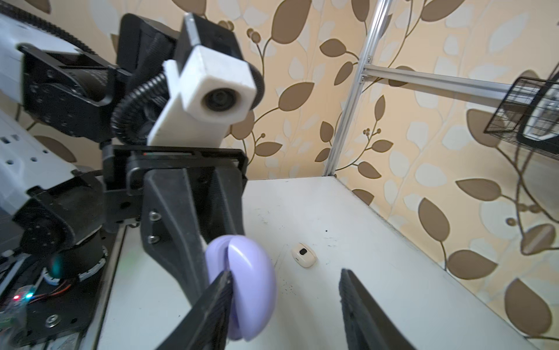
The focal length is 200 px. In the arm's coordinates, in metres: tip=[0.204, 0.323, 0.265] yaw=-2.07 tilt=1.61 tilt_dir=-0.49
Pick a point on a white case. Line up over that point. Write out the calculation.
White case: at (303, 255)
Going straight down, the gripper lands at: (274, 313)
Error right in the image ≈ 0.097 m
Error up in the image ≈ 0.249 m
Image right, in the arm's axes = (cos(yaw), sin(yaw)) = (cos(-2.07), sin(-2.07)) = (-0.479, -0.878)
Image up, in the arm's axes = (-sin(yaw), cos(yaw)) = (0.878, -0.479)
Move = error right · image right + error up · image up = 0.097 · (-0.479, -0.878) + 0.249 · (0.878, -0.479) = (0.172, -0.204) m
Target = tip + move = (0.204, 0.323) + (0.172, -0.204) = (0.376, 0.119) m
Length of the move = √(0.172² + (-0.204)²) = 0.267 m
Lined up already (within 0.02 m)? 0.267 ≥ 0.02, so no
